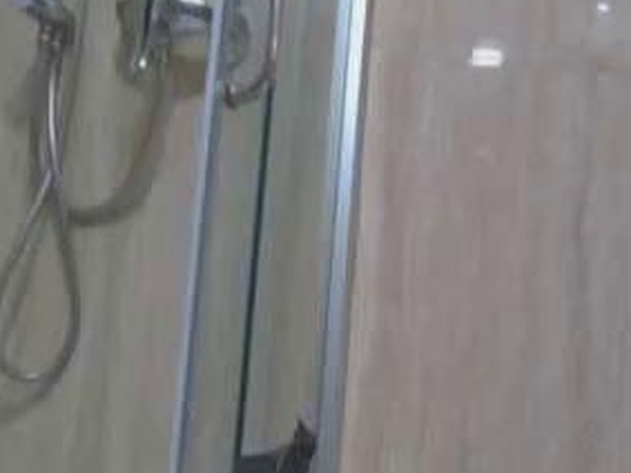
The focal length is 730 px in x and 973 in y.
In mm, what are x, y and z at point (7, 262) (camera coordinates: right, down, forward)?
(-328, 21, 881)

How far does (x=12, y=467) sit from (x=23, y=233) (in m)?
0.192

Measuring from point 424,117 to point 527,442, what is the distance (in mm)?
299

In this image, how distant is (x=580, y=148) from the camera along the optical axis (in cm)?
78.0

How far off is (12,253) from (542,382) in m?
0.597

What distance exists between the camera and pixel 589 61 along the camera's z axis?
78.4cm

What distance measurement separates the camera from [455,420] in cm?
79.1

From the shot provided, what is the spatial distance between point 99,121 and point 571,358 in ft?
1.838

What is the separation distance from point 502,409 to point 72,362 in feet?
1.552

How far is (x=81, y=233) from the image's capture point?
2.829 feet

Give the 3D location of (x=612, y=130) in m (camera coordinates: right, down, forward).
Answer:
(0.337, -0.090, 0.774)

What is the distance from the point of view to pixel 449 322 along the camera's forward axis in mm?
800

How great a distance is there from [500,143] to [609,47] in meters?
0.152

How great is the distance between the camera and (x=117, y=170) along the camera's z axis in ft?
2.799

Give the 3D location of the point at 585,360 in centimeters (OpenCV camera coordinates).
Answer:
(30.1, 10.4, 76.4)

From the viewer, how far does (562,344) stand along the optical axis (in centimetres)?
77.0

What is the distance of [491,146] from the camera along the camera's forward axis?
0.802 m

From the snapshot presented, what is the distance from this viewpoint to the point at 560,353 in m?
0.770
